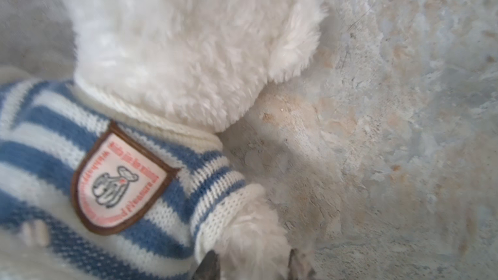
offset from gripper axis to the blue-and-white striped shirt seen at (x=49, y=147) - left by 8.5 centimeters / up by 4.1 centimeters
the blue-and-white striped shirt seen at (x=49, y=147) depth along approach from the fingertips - 2.3 centimeters
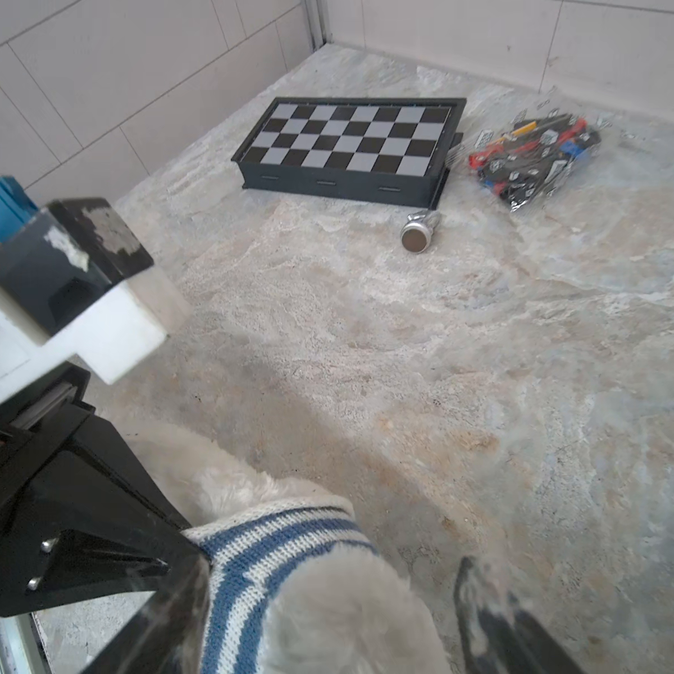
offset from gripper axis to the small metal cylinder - right by 9.3 centimeters / up by 3.0 centimeters
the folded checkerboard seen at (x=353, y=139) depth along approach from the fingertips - 42.8 centimeters
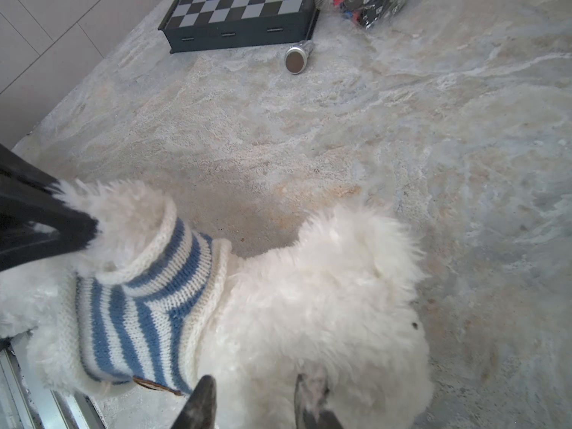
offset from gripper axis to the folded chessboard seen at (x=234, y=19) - left by 1.7 centimeters / up by 19.3 centimeters
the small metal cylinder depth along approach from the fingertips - 33.1 centimeters
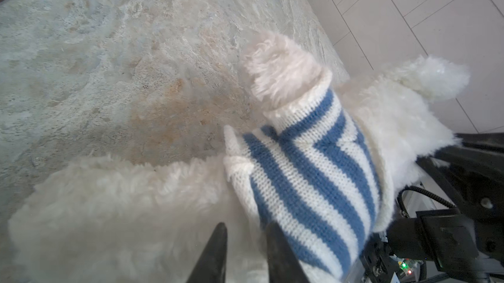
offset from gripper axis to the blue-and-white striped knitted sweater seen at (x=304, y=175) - right by 3.1 centimeters / up by 1.8 centimeters
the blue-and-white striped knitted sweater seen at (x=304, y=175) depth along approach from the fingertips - 1.7 centimeters
